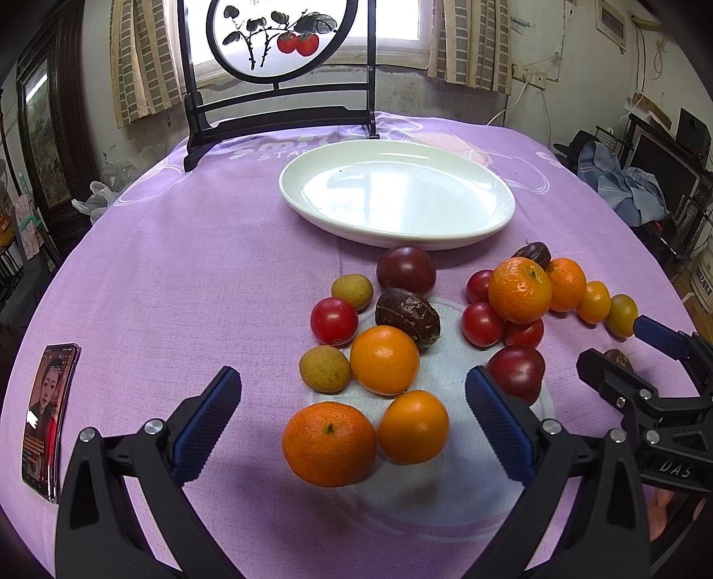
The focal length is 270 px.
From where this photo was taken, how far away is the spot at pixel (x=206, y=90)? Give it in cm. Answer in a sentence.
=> Relative to the camera, the spot at pixel (x=206, y=90) sits at a depth of 78.0 cm.
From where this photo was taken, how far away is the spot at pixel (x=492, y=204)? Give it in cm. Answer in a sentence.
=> Relative to the camera, the spot at pixel (x=492, y=204) sits at a depth of 26.8 cm.
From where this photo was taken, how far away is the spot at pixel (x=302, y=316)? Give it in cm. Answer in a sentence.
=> Relative to the camera, the spot at pixel (x=302, y=316) sits at a depth of 18.8 cm.
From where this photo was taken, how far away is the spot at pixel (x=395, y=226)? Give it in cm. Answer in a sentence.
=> Relative to the camera, the spot at pixel (x=395, y=226) sits at a depth of 25.1 cm.
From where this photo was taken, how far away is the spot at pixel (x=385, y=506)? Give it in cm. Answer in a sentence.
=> Relative to the camera, the spot at pixel (x=385, y=506) sits at a depth of 10.7 cm.
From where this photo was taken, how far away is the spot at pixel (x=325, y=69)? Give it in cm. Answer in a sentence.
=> Relative to the camera, the spot at pixel (x=325, y=69) sits at a depth of 79.1 cm.
